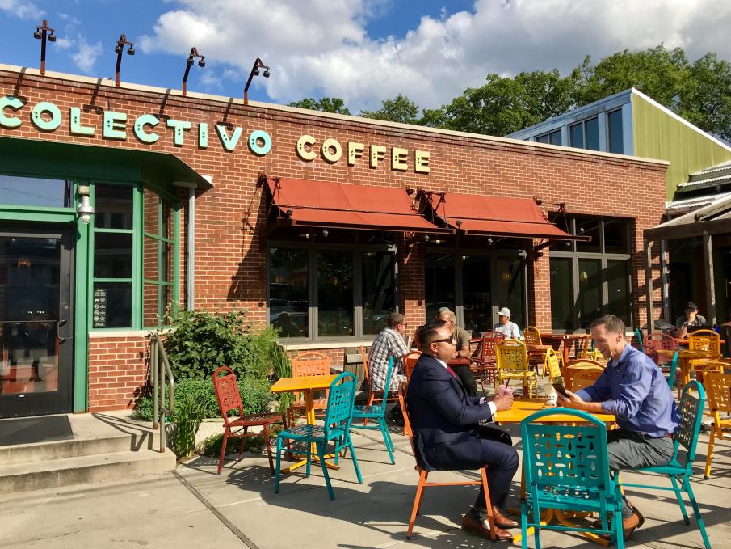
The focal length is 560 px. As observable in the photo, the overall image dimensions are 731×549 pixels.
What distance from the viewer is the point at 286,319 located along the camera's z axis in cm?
915

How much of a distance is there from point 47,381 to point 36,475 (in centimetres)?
213

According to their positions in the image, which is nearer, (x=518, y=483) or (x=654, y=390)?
(x=654, y=390)

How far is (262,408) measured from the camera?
696 cm

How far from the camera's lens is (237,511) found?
14.0ft

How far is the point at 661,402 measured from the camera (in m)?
3.63

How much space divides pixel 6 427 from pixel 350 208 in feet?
17.6

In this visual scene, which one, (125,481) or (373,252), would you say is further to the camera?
(373,252)

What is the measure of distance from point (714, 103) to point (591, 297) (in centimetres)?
2897

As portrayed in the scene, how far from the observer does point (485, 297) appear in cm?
1094

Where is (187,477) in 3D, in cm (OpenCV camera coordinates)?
(-165, 189, 517)

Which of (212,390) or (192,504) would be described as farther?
(212,390)

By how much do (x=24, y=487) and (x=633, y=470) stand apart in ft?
15.9

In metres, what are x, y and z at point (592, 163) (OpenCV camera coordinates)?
(4.83, -2.36, 12.02)

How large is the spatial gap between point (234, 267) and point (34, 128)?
328 centimetres

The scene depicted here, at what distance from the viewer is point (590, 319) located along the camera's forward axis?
12.2 metres

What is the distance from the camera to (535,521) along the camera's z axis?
3.10 meters

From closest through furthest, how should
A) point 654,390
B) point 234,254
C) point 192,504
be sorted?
1. point 654,390
2. point 192,504
3. point 234,254

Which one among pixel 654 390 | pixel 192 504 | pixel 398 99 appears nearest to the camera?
pixel 654 390

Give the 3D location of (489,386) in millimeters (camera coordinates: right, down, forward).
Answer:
(2186, 1974, 9863)

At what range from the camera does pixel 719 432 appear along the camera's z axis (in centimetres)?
506

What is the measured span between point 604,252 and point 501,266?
9.34 ft

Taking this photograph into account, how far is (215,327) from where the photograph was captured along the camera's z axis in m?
7.45
